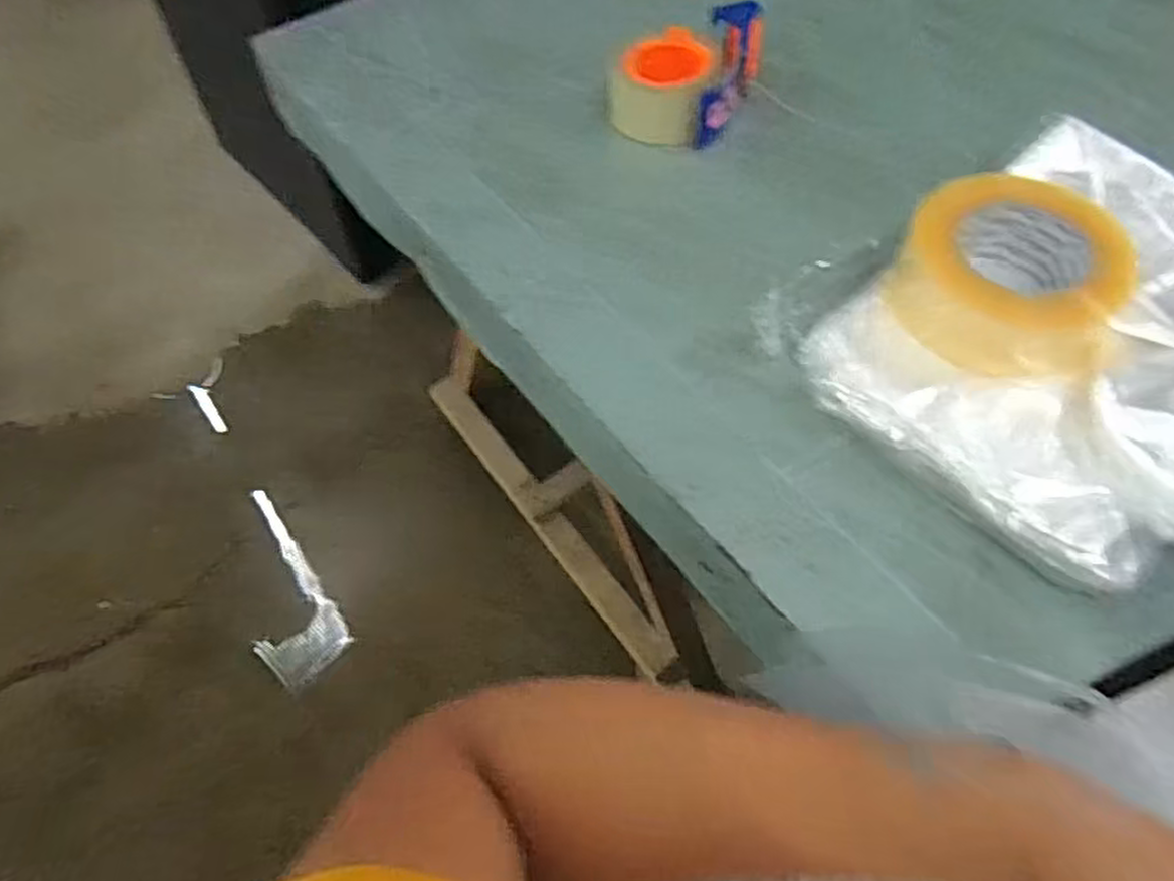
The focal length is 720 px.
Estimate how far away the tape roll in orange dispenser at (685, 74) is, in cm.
64.9
